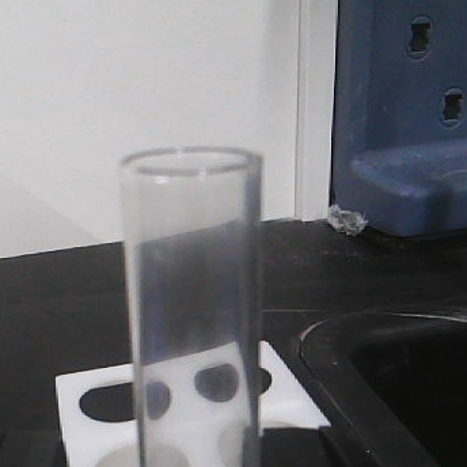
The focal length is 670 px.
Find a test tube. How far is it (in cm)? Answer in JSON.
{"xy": [190, 197], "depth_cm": 8.8}
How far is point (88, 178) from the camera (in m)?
0.542
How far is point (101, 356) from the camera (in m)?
0.400
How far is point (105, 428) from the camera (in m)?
0.183
